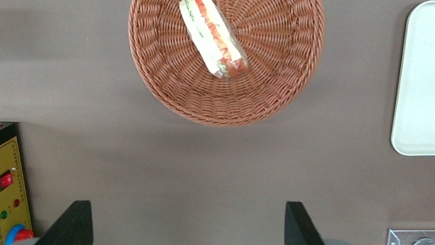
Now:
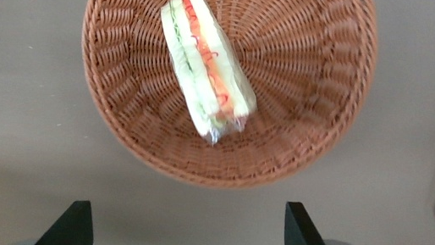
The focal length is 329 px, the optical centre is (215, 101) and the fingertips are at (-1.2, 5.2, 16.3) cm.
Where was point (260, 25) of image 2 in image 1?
[246, 9]
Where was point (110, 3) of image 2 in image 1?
[146, 1]
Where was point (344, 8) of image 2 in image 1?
out of view
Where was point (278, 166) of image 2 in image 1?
[266, 107]
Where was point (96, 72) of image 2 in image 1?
[138, 48]
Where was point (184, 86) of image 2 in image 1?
[198, 47]
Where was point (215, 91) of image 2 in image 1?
[219, 47]
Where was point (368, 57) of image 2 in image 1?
[319, 23]
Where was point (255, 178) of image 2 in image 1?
[251, 116]
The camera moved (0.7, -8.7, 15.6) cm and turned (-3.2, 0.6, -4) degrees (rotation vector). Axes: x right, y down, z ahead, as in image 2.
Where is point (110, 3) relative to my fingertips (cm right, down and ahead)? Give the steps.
Match in image 1: (146, 1)
Lens distortion: small
With the camera's turn undone = (146, 1) rotated by (3.2, -0.6, 4) degrees = (149, -25)
Parallax in x = 149 - 110 = 39 px
Pixels from centre = 149 - 215 = -66 px
Depth = (focal length * move right - pixels from centre * move ahead) / parallax = (329 * 0.7 - (-66) * 15.6) / 39 = (230.3 - (-1029.6)) / 39 = 1259.9 / 39 = 32.3 cm
Right of the camera = (x - centre x) * depth / focal length = (110 - 215) * 32.3 / 329 = -10.3 cm
Down from the camera = (y - centre y) * depth / focal length = (3 - 101) * 32.3 / 329 = -9.6 cm
From the fingertips = (right, down, depth) - fingertips = (-10.3, -9.6, 32.3) - (-1.2, 5.2, 16.3) = (-9.1, -14.8, 16.0) cm
Between the fingers? no
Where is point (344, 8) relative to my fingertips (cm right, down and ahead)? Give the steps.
Match in image 1: out of view, so can't triangulate
Estimated depth: about 32.1 cm
Right of the camera = (x - centre x) * depth / focal length = (344 - 215) * 32.1 / 329 = 12.6 cm
Down from the camera = (y - centre y) * depth / focal length = (8 - 101) * 32.1 / 329 = -9.1 cm
From the fingertips = (right, down, depth) - fingertips = (12.6, -9.1, 32.1) - (-1.2, 5.2, 16.3) = (13.8, -14.3, 15.8) cm
Between the fingers? no
